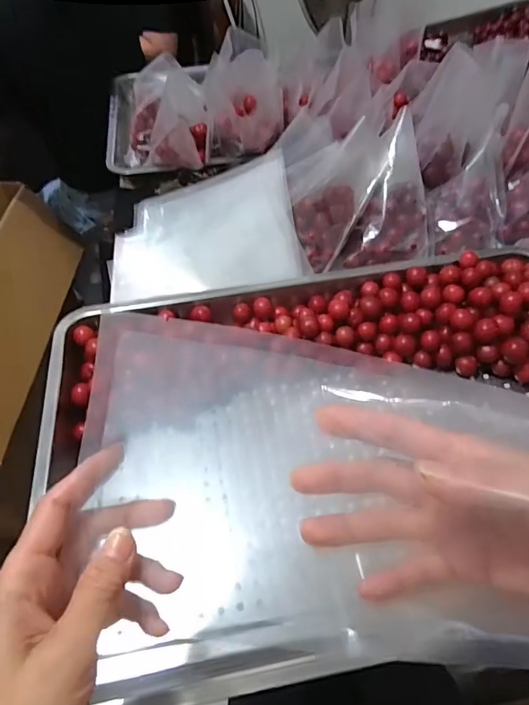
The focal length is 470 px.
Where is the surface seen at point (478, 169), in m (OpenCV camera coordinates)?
(0.283, -0.242, 0.616)

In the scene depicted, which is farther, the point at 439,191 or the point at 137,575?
the point at 439,191

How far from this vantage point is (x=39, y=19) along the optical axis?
1.062m

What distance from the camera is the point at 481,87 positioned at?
612mm

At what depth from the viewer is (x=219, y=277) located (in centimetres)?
62.4

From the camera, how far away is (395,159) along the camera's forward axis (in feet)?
2.023

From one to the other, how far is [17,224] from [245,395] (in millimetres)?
977

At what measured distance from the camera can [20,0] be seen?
3.335ft

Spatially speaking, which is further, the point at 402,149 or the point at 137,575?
the point at 402,149

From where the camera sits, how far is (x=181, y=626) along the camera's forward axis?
20.39 inches

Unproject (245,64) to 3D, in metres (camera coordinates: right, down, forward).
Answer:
(-0.026, -0.402, 0.651)

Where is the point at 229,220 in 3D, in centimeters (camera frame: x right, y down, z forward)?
(-4.6, -17.5, 61.6)

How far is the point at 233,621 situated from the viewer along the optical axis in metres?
0.518

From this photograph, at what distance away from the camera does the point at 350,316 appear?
21.00 inches

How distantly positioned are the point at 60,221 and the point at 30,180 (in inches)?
6.22

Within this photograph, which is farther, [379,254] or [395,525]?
[379,254]

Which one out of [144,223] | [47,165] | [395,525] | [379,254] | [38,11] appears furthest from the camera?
[47,165]

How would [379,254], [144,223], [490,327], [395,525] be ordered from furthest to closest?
[144,223] → [379,254] → [490,327] → [395,525]

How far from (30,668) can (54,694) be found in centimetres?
1.4

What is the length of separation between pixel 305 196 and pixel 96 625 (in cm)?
50.7

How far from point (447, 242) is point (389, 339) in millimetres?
203

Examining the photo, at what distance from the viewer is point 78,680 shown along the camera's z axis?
19.4cm

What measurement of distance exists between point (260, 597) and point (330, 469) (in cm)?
36.2
